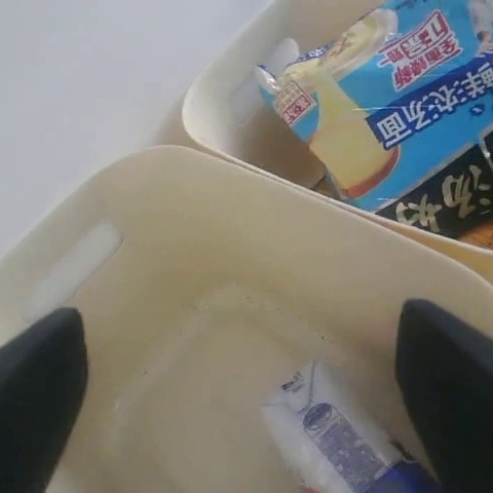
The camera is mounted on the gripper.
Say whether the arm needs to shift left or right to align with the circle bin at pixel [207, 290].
left

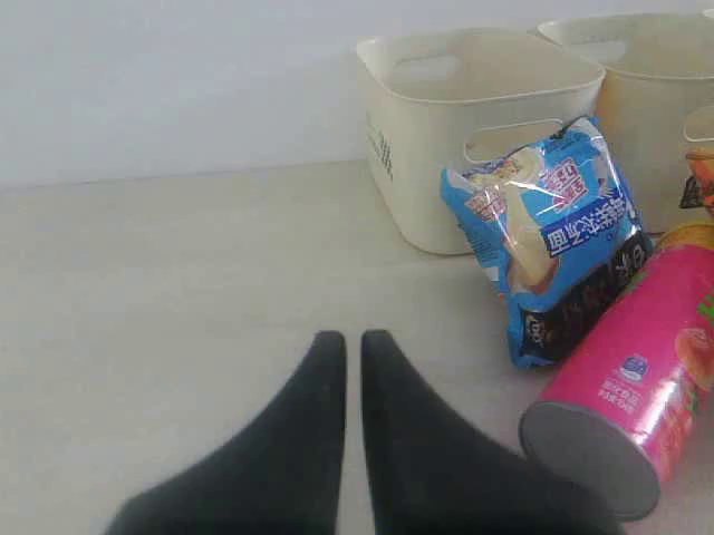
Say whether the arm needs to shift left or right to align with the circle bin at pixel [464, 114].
right

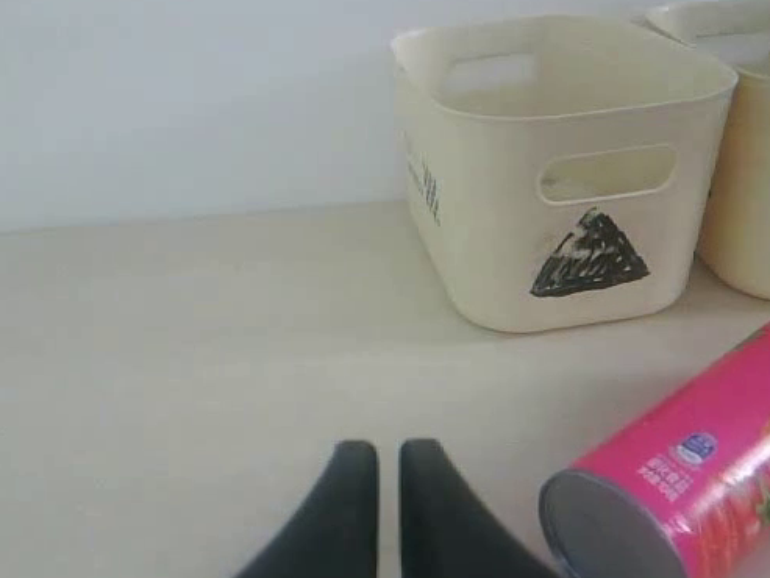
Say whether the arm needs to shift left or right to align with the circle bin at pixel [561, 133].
right

